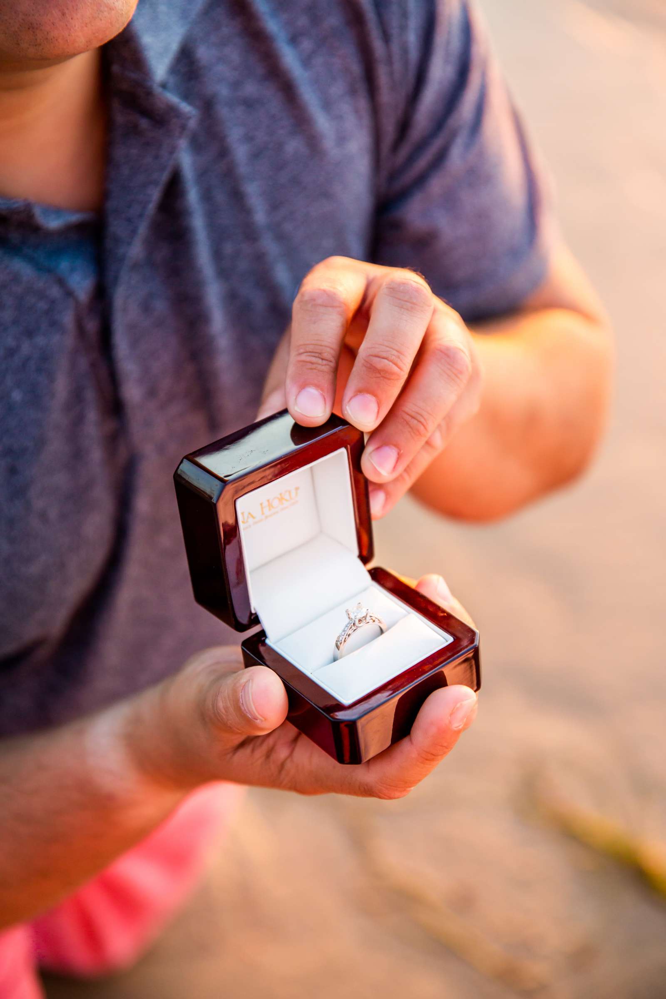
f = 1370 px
How wide does the hand have to open to take the glossy dark wood box at column 231, row 590? Answer in a sentence.
=> I'd estimate 6 cm.
wondering how long the glossy dark wood box at column 231, row 590 is
Answer in a sentence.
=> It comes to about 12 cm.
What is the depth value of the glossy dark wood box at column 231, row 590? Tell me briefly.
=> 49 cm.
